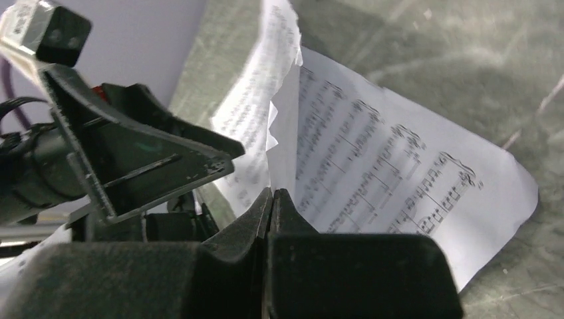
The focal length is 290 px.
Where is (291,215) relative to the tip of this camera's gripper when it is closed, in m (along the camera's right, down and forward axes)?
(0.007, 0.002, -0.047)

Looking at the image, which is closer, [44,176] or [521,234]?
[521,234]

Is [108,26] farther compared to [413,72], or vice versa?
[108,26]

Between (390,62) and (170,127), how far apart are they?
20.4 centimetres

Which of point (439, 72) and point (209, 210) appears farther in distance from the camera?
point (209, 210)

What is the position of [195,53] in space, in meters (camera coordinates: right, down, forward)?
(-0.164, -0.188, 0.515)

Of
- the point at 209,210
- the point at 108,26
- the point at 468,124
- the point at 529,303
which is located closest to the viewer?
the point at 529,303

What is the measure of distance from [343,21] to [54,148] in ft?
0.876

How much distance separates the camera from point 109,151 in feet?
0.598

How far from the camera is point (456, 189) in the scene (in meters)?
0.191

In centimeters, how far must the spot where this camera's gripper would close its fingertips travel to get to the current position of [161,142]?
8.9

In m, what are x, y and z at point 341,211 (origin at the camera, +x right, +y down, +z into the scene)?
(0.048, 0.047, 0.254)

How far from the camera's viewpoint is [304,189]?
0.289 metres

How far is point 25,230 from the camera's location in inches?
21.19

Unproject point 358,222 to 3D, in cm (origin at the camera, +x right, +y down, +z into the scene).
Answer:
(6.0, 5.3, 24.0)

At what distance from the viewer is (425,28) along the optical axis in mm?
220

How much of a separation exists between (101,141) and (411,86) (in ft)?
0.729

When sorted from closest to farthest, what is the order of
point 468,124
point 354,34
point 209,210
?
point 468,124, point 354,34, point 209,210

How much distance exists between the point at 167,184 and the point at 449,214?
0.189 metres

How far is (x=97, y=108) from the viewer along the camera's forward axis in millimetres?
172

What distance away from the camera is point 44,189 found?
21.3 centimetres

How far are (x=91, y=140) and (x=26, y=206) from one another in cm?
9.9

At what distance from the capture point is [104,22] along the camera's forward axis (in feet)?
1.522

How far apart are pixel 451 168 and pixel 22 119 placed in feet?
2.060

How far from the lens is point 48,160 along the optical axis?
20.9 centimetres

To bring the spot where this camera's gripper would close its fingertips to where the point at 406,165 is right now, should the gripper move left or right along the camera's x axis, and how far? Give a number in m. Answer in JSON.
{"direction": "right", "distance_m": 0.096}

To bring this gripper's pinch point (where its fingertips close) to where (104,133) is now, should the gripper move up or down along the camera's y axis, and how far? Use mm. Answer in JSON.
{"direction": "up", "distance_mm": 34}
